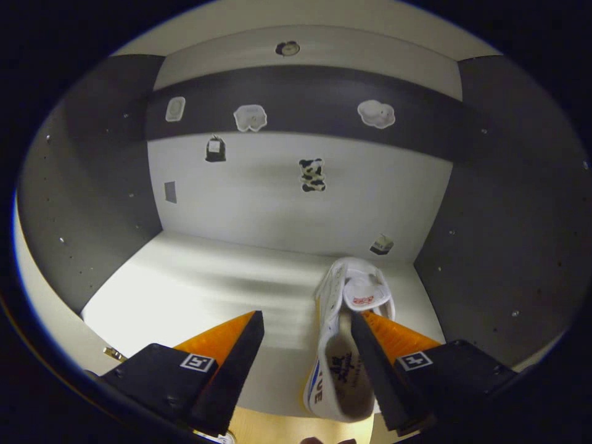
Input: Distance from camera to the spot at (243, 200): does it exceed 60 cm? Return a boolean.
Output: False
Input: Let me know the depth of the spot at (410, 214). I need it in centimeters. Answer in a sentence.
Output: In this image, the depth of the spot at (410, 214) is roughly 26.5 cm.
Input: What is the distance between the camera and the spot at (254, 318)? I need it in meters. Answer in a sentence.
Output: From where the picture was taken, the spot at (254, 318) is about 0.133 m away.
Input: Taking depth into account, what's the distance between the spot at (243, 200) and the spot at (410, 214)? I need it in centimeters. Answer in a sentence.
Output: The Euclidean distance from the spot at (243, 200) to the spot at (410, 214) measures 25.7 cm.
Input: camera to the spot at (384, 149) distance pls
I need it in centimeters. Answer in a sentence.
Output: From where the picture was taken, the spot at (384, 149) is about 22.9 cm away.
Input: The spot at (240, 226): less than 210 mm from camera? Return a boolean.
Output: False
